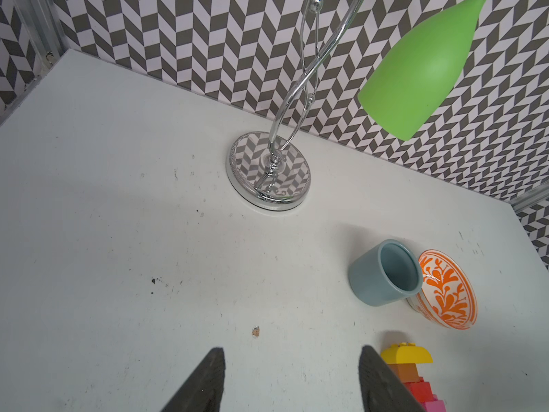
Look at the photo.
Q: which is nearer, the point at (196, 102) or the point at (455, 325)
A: The point at (455, 325)
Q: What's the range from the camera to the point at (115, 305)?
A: 23.9 cm
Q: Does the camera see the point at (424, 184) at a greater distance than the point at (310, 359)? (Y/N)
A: Y
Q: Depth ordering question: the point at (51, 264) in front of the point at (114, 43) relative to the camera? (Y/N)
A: Y
